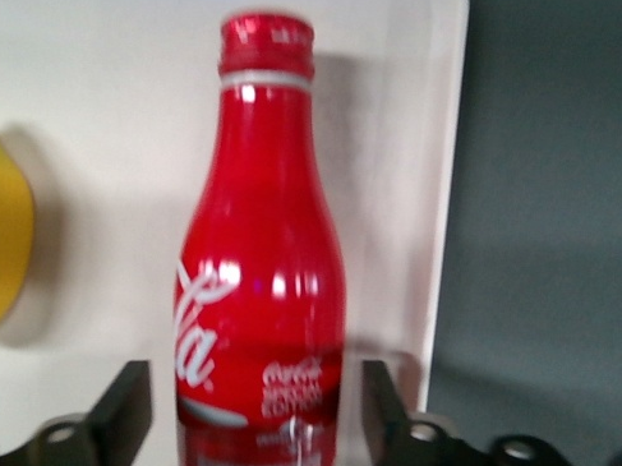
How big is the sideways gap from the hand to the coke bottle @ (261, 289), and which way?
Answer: right by 0.5 cm
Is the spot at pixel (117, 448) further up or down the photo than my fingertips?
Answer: down
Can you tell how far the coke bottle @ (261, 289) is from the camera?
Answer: approx. 12.3 cm
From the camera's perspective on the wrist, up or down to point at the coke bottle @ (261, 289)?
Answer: up
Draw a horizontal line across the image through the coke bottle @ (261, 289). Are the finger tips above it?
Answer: no
